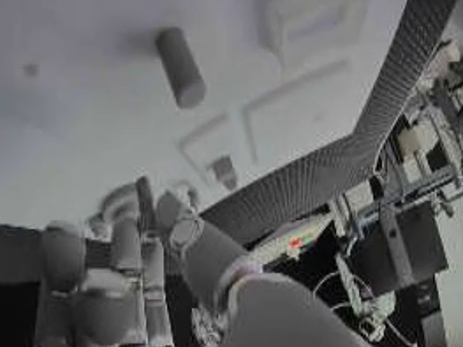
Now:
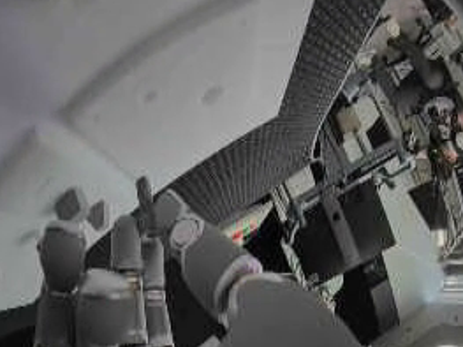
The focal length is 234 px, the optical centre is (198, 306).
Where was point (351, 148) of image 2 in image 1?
[410, 169]
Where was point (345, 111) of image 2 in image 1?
[406, 133]
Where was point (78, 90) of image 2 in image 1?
[254, 100]
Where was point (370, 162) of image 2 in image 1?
[429, 184]
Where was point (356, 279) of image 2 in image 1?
[411, 305]
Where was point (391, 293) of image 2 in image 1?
[442, 325]
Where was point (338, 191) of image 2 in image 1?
[396, 209]
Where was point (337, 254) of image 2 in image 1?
[392, 272]
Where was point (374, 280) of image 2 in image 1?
[427, 311]
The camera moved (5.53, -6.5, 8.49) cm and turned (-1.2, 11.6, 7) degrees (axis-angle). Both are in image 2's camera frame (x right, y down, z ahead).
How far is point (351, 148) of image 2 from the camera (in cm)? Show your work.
Match in image 1: (410, 169)
Lens distortion: too large to triangulate
Depth by eye ≈ 225.5 cm
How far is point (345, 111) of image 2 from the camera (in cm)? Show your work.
Match in image 1: (406, 133)
Lens distortion: too large to triangulate
Depth by eye ≈ 92.6 cm
